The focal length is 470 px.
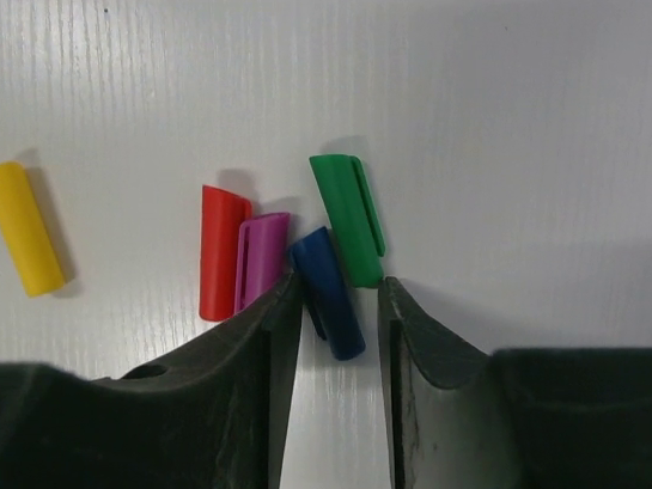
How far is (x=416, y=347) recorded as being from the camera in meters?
0.087

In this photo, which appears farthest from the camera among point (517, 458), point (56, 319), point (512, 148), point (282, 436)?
point (56, 319)

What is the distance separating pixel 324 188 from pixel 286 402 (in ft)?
0.200

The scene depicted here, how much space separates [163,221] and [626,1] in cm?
15.6

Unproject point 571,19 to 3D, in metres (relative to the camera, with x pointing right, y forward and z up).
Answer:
(0.073, 0.132, 0.067)

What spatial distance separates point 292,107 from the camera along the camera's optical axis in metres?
0.144

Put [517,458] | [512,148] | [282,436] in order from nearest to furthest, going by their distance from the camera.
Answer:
1. [517,458]
2. [282,436]
3. [512,148]

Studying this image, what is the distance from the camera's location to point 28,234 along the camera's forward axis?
0.494ft

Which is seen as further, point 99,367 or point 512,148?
point 99,367

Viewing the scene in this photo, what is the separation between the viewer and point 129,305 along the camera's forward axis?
6.27 inches

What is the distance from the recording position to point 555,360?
33 millimetres

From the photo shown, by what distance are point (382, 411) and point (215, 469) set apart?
0.101 m

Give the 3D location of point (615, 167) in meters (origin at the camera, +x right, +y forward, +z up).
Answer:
(0.089, 0.138, 0.023)

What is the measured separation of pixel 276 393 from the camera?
104mm

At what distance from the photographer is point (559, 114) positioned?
136 millimetres

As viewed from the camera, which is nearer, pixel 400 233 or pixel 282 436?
pixel 282 436

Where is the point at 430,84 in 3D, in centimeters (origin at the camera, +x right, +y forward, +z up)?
(3.1, 13.9, 4.8)

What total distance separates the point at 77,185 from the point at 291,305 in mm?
83

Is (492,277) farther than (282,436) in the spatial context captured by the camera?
Yes

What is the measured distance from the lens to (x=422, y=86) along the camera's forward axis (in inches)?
5.47

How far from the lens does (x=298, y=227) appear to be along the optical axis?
150 millimetres

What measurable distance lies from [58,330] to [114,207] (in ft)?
0.154

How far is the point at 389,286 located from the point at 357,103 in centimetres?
5.6
